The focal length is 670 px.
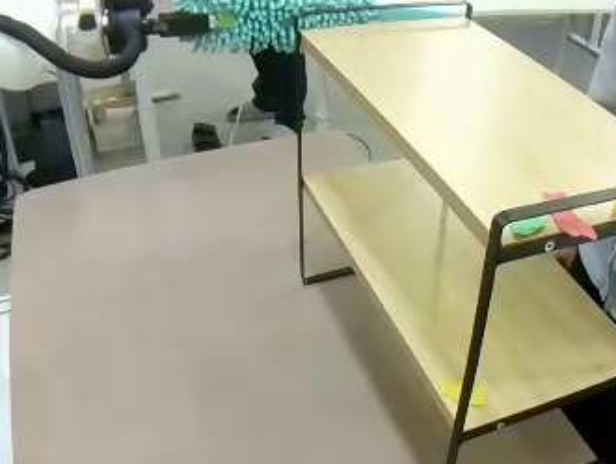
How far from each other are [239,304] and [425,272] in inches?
11.63

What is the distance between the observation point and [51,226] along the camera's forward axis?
1016 millimetres

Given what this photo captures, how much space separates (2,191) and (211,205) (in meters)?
1.65

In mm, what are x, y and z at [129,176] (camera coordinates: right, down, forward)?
(-307, -99, 1127)

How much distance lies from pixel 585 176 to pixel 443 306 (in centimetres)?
20.9

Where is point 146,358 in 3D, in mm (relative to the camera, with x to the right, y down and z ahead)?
(-197, 149, 786)

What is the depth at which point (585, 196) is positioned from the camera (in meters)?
0.40

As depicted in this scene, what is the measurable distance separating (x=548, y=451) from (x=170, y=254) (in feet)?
1.88

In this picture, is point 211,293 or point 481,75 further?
point 211,293

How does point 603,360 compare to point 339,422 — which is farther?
point 339,422

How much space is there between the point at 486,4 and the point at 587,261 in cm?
130.0

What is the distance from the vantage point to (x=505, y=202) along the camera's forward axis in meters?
0.42

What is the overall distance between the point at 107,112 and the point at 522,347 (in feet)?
8.97

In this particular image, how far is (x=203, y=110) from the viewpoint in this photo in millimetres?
3200

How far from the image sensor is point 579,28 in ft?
13.02

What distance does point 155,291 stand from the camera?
0.88 meters

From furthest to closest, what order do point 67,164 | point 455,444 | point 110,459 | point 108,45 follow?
point 67,164
point 108,45
point 110,459
point 455,444

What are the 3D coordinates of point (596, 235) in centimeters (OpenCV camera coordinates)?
(18.4, 0.0, 40.2)

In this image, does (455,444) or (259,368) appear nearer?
(455,444)

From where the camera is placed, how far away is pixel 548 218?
0.39 metres

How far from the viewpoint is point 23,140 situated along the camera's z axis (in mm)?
2584

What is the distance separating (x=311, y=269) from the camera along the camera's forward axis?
2.992 ft

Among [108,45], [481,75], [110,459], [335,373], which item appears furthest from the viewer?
[108,45]
